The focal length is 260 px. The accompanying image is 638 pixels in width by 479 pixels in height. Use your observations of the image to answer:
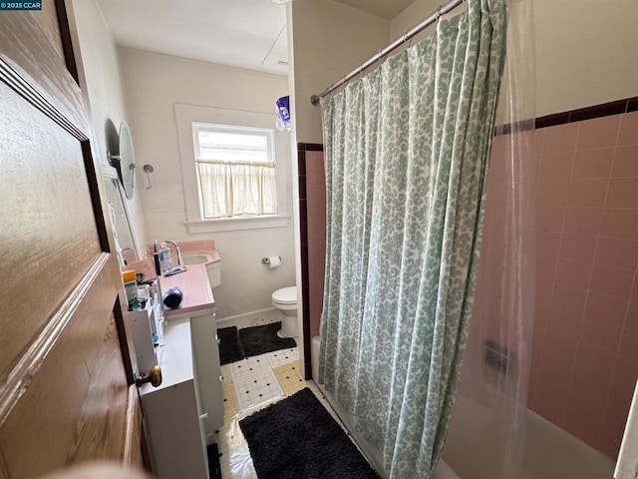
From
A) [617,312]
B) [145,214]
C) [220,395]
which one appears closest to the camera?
[617,312]

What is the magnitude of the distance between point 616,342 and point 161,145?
2.99 m

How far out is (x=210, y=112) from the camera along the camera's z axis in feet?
7.53

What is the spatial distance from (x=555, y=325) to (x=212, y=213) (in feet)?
8.32

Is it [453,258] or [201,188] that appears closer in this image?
[453,258]

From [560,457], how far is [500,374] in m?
0.71

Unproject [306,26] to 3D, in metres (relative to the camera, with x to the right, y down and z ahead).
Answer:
(-0.07, -1.23, 1.52)

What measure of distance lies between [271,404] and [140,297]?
1.15 meters

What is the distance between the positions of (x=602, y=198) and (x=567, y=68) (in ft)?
1.75

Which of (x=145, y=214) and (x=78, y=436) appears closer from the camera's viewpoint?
(x=78, y=436)

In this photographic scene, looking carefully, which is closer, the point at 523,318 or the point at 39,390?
the point at 39,390

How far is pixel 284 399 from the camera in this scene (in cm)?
172

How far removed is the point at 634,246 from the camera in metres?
0.96

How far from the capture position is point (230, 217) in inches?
101

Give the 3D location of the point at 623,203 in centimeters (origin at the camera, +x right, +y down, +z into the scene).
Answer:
(112, -13, 97)

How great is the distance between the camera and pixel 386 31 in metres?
1.76

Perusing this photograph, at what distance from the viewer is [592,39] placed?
97 centimetres

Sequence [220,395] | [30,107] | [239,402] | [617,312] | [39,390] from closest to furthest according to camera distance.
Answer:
[39,390]
[30,107]
[617,312]
[220,395]
[239,402]

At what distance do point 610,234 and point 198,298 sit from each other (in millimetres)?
1836

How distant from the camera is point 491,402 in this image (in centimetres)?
93

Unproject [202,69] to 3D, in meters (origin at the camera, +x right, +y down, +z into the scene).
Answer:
(-0.99, -1.44, 2.22)

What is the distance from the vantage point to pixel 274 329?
8.48ft

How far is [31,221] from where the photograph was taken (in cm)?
28
